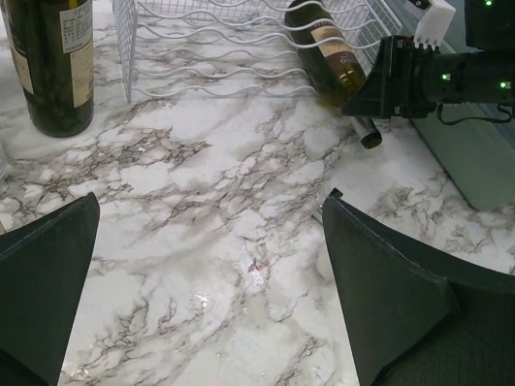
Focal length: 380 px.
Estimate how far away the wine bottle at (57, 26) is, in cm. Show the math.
Actual span ≈ 7.2 cm
Edge pixels: (10, 31), (92, 24)
Apparent span = sqrt((92 - 10)^2 + (31 - 24)^2) = 82 px
Distance from the camera = focal length * actual span / apparent span = 380 * 7.2 / 82 = 33.4 cm
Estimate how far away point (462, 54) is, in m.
0.42
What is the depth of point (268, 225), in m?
0.46
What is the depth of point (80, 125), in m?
0.45
